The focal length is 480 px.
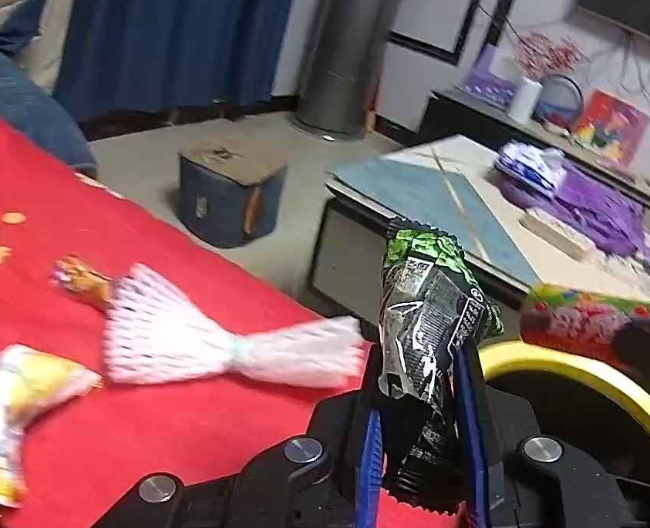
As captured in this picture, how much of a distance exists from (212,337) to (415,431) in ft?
0.591

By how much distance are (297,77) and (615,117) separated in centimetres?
164.8

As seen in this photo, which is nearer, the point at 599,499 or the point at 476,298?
the point at 599,499

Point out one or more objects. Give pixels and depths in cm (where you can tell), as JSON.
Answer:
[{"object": "red floral cover", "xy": [147, 452], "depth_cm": 20.9}, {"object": "white foam net", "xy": [217, 337]}, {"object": "tube", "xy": [586, 324], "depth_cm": 19.8}, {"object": "small orange wrapper", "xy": [82, 278], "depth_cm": 29.1}]

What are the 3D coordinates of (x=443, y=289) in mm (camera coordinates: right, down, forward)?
(30, 6, 117)

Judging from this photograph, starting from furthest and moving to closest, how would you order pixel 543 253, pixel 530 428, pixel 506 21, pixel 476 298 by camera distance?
pixel 506 21
pixel 543 253
pixel 476 298
pixel 530 428

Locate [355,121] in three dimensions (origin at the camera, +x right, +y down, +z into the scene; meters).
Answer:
(0.148, -0.750, 2.429)

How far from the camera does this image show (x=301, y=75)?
97.53 inches

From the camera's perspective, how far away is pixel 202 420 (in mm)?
232

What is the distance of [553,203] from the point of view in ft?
3.299

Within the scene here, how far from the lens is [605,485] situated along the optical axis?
2.38 inches

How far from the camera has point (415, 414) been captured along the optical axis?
0.095 metres

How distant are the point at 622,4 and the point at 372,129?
151.6 cm

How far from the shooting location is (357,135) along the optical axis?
2.466 metres

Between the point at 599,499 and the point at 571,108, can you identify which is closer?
the point at 599,499

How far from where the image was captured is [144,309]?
24.6 centimetres

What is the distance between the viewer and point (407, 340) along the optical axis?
104 millimetres

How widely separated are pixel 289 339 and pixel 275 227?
1.319 m
